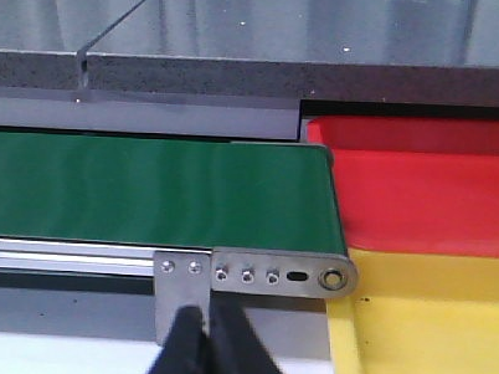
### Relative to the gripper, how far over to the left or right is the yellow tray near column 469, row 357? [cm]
right 15.3

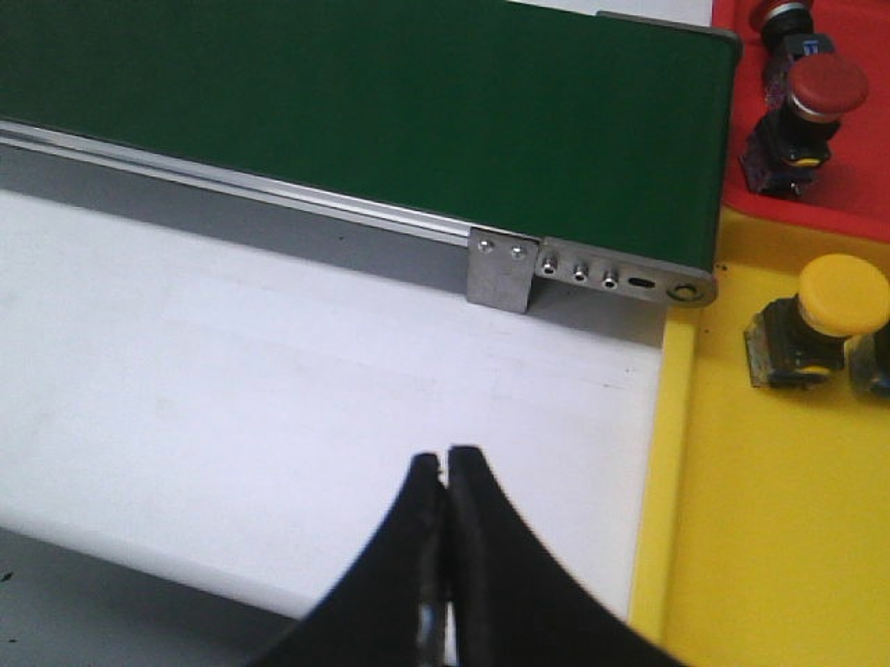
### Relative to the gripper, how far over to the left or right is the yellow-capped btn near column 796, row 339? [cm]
right 15.7

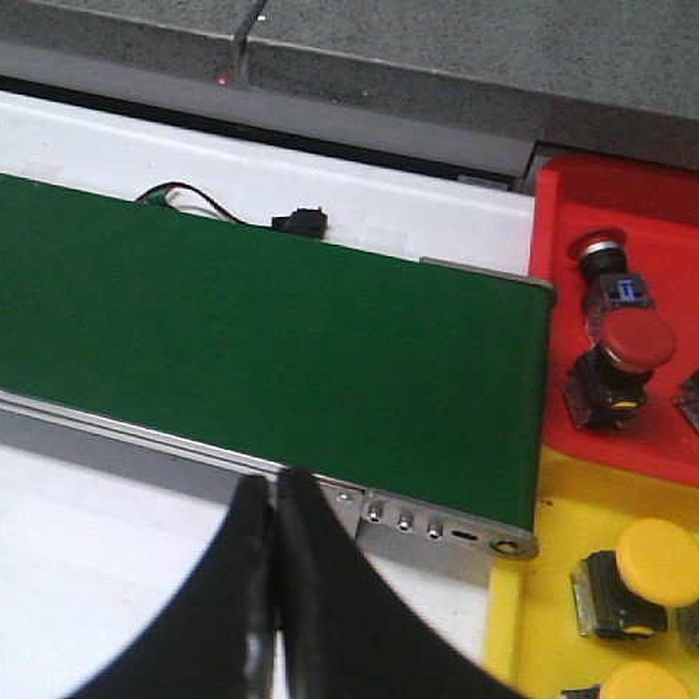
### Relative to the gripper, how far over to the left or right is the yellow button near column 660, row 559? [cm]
right 16.3

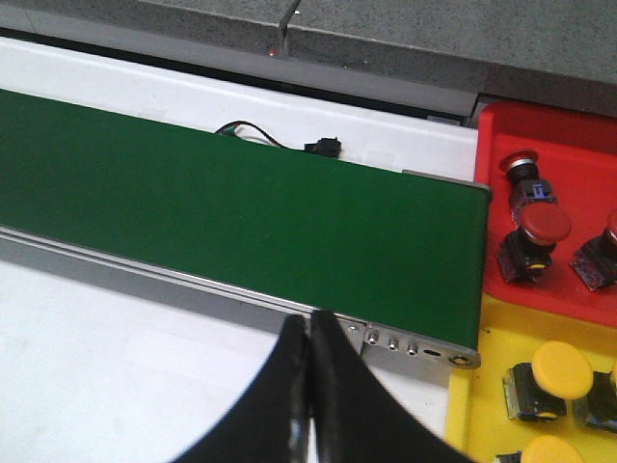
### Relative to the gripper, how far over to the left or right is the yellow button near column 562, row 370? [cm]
right 16.3

